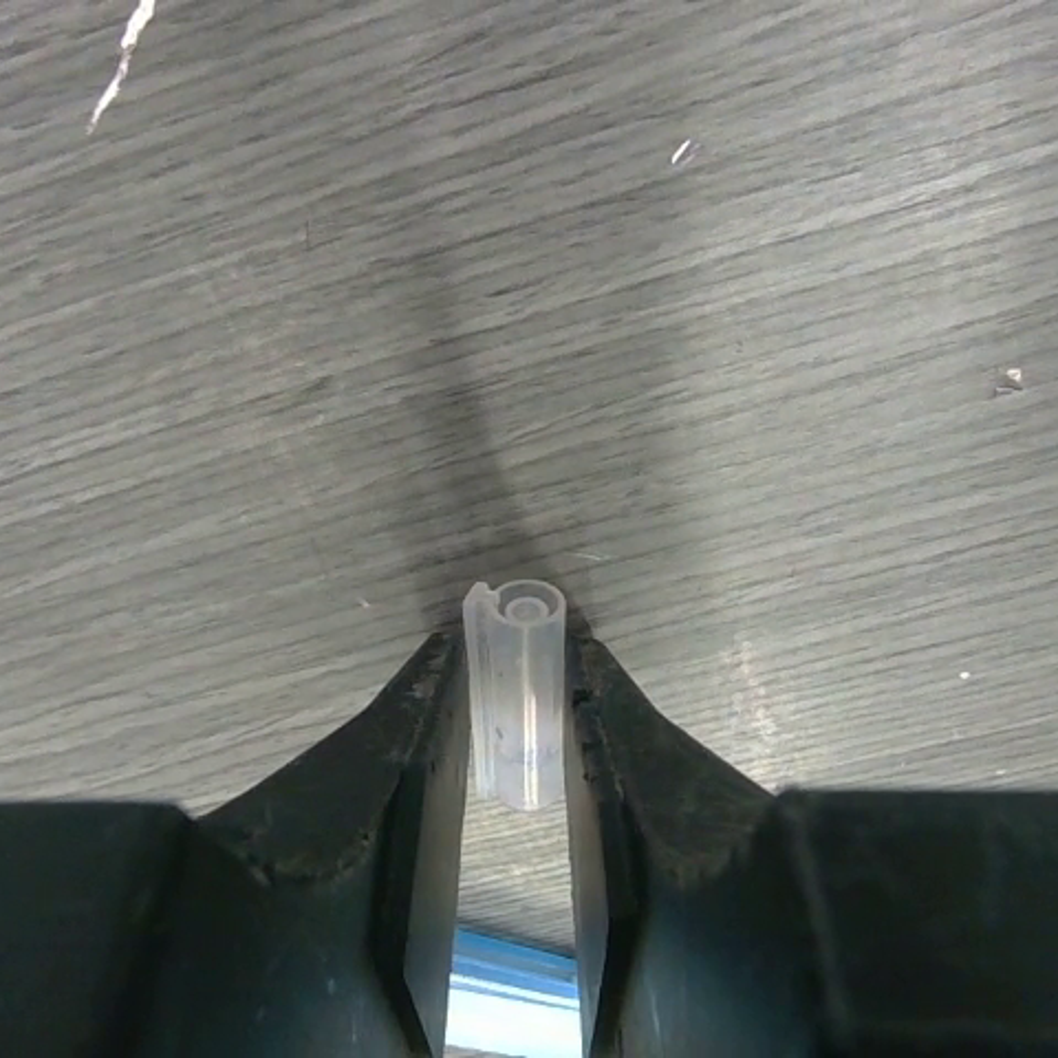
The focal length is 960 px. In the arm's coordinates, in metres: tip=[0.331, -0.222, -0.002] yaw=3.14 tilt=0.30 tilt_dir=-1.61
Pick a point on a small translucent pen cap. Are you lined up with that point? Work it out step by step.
Small translucent pen cap: pixel (512, 616)
Going straight down, the gripper lands at: (513, 649)
Gap right in the picture ≈ 0.000 m
Gap up in the picture ≈ 0.008 m
Picture right, in the arm's axes = (cos(yaw), sin(yaw)) = (cos(3.14), sin(3.14)) = (-1.000, 0.002)
Picture up, in the arm's axes = (-sin(yaw), cos(yaw)) = (-0.002, -1.000)
Move = gap right · picture right + gap up · picture up = 0.000 · (-1.000, 0.002) + 0.008 · (-0.002, -1.000) = (0.000, -0.008) m
Target = tip + move = (0.331, -0.222) + (0.000, -0.008) = (0.331, -0.230) m
Length of the move = √(0.000² + (-0.008)²) = 0.008 m
Lined up (within 0.02 m)? 0.008 < 0.02, so yes
